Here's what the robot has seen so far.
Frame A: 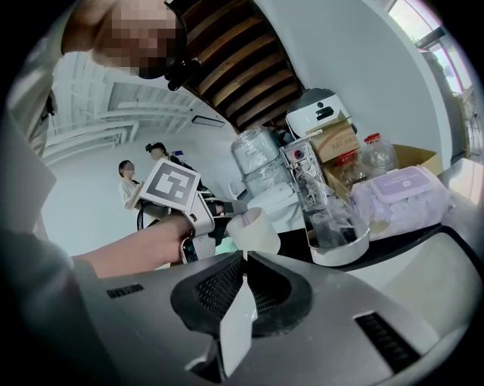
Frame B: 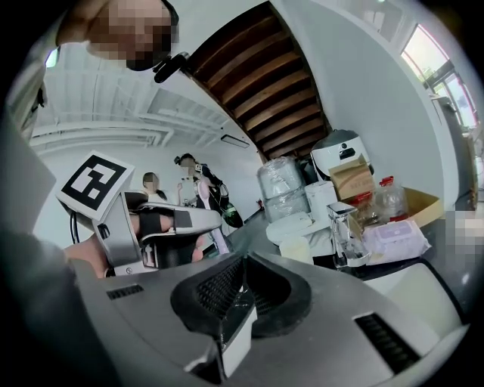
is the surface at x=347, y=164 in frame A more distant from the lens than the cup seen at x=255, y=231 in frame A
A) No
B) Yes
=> B
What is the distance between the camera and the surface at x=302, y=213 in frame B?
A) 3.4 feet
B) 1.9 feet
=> A
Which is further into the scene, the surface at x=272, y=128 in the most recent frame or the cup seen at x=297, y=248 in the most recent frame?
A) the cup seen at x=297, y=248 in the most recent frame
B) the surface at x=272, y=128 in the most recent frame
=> B
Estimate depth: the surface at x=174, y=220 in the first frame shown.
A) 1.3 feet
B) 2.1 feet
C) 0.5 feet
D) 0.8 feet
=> C
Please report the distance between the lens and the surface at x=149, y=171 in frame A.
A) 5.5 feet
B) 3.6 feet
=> A
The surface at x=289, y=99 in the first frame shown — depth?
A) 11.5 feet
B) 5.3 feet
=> B
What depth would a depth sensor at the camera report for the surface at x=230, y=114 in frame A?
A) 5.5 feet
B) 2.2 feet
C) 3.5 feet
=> A
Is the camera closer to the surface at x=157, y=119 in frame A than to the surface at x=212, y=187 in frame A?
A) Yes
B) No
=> A
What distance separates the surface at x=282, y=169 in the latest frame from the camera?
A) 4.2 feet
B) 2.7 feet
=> A
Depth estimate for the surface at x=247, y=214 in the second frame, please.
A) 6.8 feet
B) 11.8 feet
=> B
